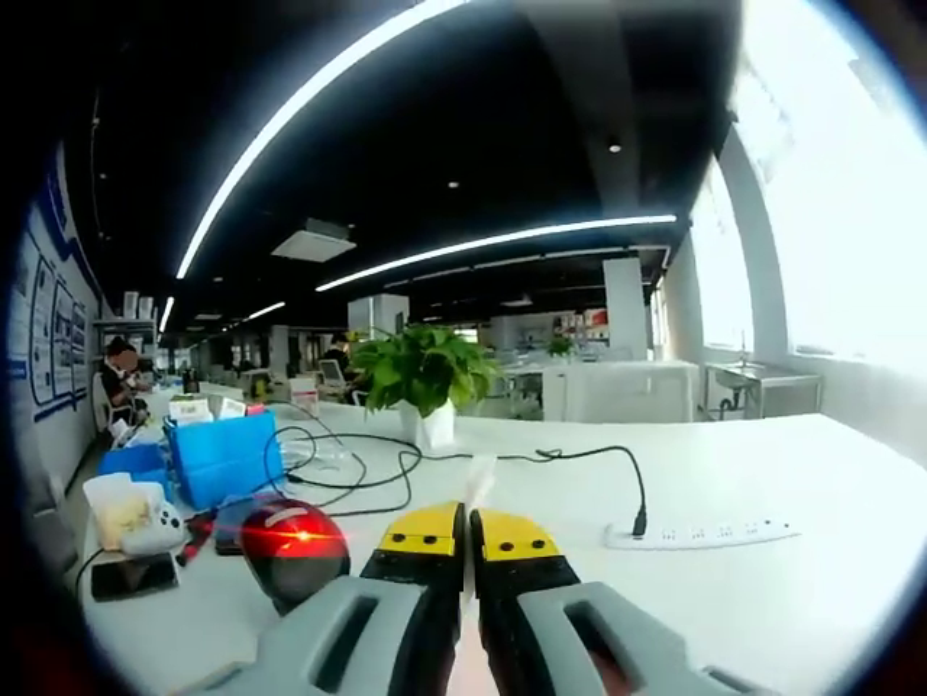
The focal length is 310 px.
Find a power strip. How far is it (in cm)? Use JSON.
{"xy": [681, 537], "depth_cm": 27.2}
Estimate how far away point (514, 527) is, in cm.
9.0
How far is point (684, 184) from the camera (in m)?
2.553
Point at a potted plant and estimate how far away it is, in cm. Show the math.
Pixel: (426, 370)
Edges: (372, 341), (461, 405)
Size in the image = √((461 − 372)² + (405 − 341)²) = 110 px
Actual size ≈ 25.8 cm
Distance from the camera = focal length × actual size / size in the image = 310 × 25.8 / 110 = 72.7 cm
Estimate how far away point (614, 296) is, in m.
4.781
